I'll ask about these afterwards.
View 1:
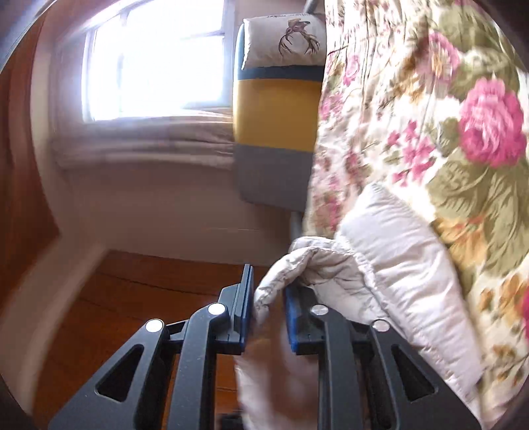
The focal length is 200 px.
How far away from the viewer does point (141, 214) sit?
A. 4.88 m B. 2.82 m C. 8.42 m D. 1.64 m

D

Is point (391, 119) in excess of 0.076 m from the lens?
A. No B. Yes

B

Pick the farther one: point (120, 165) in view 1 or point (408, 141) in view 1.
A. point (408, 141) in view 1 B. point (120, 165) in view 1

B

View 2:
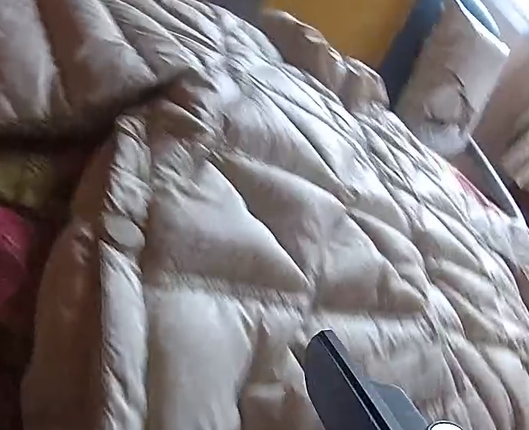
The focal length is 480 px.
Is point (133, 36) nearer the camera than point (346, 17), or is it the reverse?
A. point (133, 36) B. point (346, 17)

A

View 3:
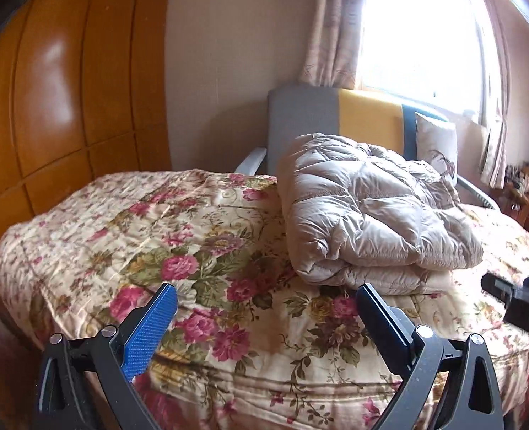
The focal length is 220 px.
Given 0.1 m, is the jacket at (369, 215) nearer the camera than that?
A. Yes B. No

B

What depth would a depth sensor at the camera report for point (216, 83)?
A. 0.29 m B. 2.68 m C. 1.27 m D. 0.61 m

C

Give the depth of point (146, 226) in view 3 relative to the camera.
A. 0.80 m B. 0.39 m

B

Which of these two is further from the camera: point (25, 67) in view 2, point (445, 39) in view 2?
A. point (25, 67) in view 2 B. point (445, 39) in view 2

B

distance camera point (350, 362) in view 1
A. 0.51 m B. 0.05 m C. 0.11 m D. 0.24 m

B

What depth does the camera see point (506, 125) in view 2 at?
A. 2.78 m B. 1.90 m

B

